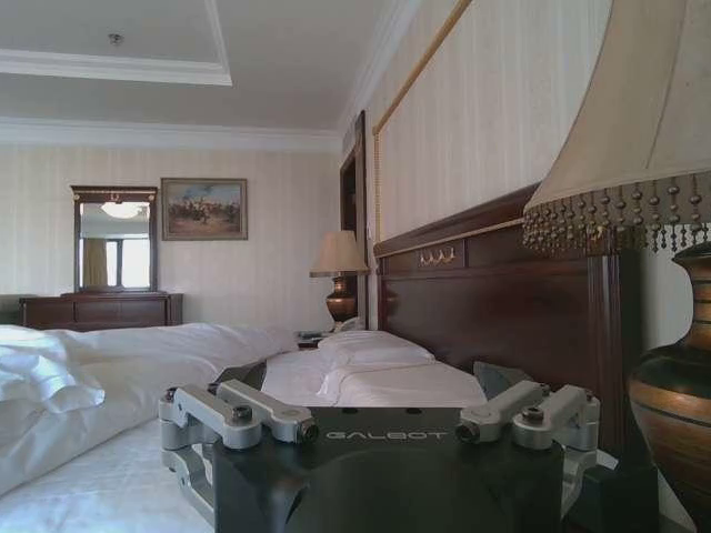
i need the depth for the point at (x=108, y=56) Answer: The picture puts the point at (x=108, y=56) at a depth of 10.0 feet.
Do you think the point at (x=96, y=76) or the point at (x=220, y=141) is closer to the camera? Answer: For the point at (x=96, y=76) versus the point at (x=220, y=141), closer to the camera is the point at (x=96, y=76).
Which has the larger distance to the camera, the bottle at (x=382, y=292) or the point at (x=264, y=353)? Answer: No bottle in view, so I can't say.
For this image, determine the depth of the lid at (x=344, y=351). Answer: I can't see the lid here.
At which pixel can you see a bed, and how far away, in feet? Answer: (x=101, y=455), 3.2 feet
